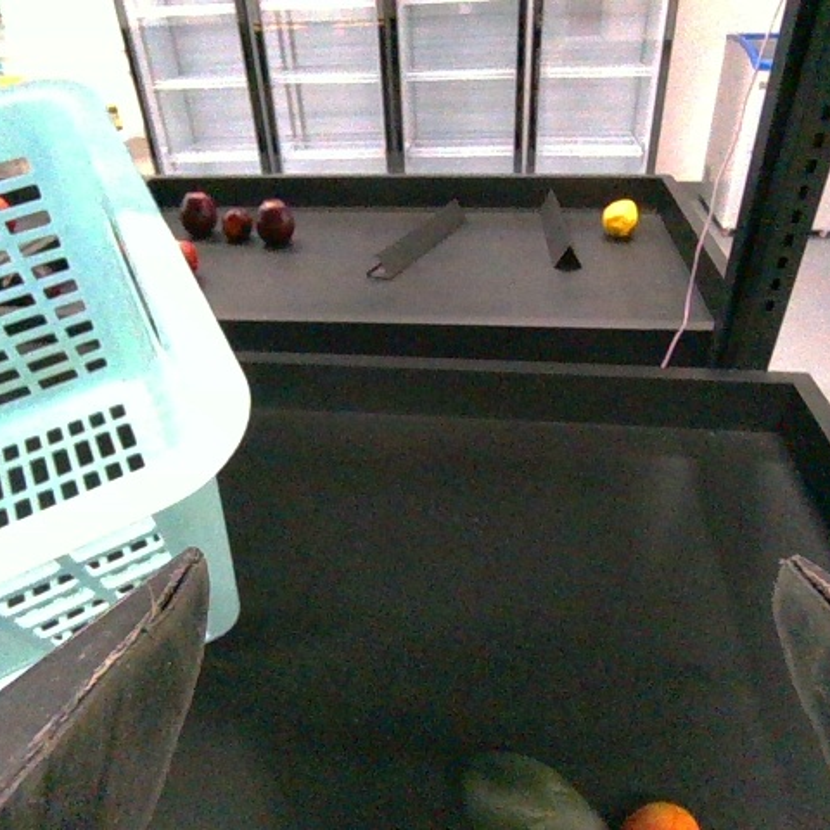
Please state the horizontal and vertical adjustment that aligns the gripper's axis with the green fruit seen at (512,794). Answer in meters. right 0.041, then down 0.350
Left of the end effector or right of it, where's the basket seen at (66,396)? left
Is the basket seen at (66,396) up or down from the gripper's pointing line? down
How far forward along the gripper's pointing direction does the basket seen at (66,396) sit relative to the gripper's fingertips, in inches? 12.3
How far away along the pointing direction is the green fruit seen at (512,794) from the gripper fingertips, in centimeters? 18.1
